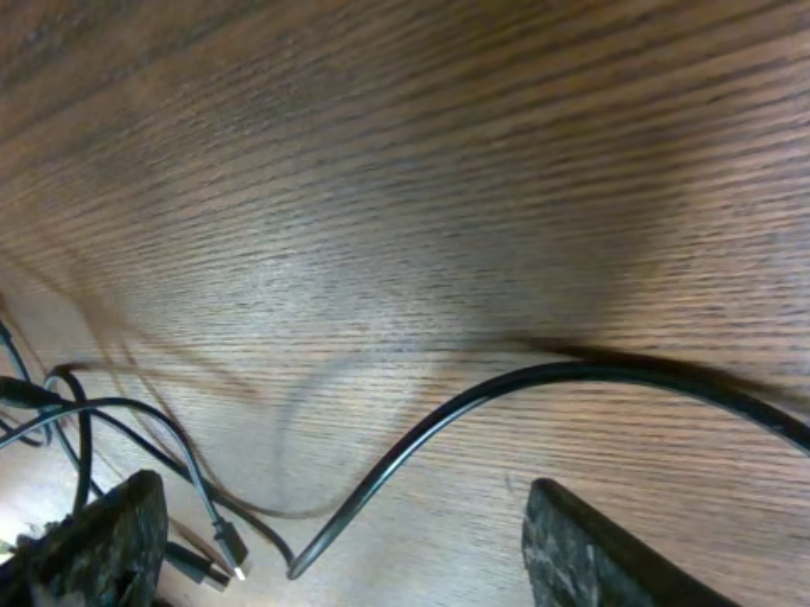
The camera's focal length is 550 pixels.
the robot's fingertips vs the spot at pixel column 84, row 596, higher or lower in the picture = higher
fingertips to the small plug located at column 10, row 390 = 158 millimeters
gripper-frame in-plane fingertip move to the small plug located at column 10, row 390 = left 122 millimeters; down 39 millimeters
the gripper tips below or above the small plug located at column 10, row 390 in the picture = below
